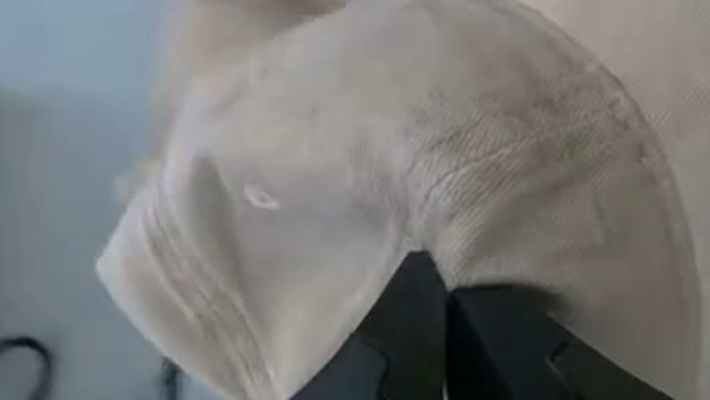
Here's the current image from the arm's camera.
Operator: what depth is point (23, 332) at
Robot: approximately 2.1 m
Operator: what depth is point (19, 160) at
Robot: approximately 2.2 m
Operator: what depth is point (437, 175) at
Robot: approximately 0.1 m
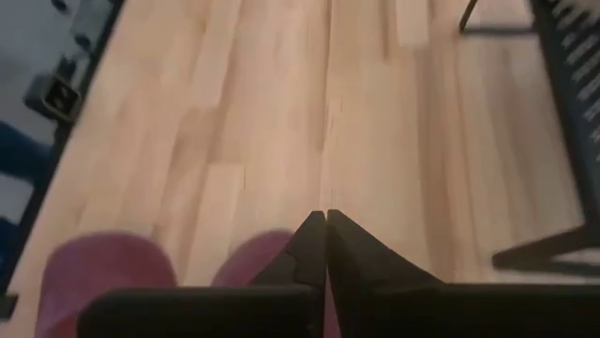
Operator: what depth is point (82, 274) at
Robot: approximately 0.3 m
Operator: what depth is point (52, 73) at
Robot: approximately 0.4 m
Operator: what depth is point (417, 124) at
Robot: approximately 0.4 m
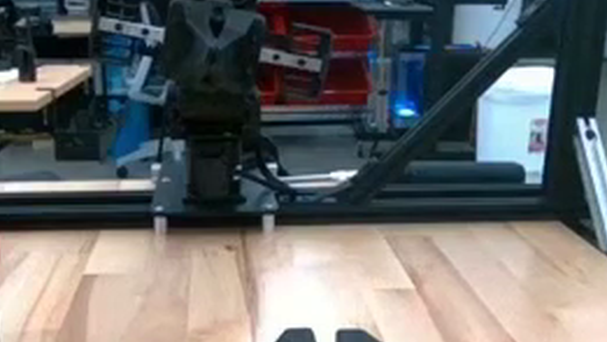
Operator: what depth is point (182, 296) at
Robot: approximately 0.6 m
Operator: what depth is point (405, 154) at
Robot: approximately 0.8 m
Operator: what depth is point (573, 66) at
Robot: approximately 0.8 m
